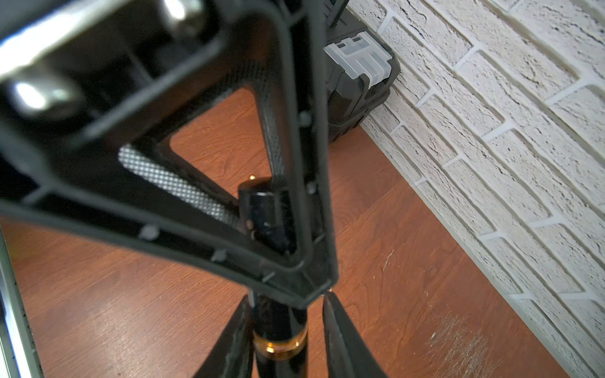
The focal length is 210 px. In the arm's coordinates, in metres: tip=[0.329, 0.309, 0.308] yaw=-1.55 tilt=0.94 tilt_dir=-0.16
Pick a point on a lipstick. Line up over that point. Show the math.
Lipstick: pixel (279, 344)
Spot straight below the gripper: (295, 307)
Error right in the picture ~ -0.010 m
Error up in the picture ~ -0.010 m
Picture right, in the arm's axes = (cos(yaw), sin(yaw)) = (cos(-1.55), sin(-1.55)) = (0.021, -1.000)
Picture up, in the arm's axes = (-sin(yaw), cos(yaw)) = (1.000, 0.021)
Move = error right * picture right + error up * picture up = -0.010 * (0.021, -1.000) + (-0.010) * (1.000, 0.021) = (-0.010, 0.010) m
New position = tip + move = (0.329, 0.309) + (-0.010, 0.010) = (0.319, 0.319) m
Length of the move = sqrt((-0.010)**2 + 0.010**2) = 0.014 m
Lined up before the move (within 0.02 m)? 0.014 < 0.02, so yes
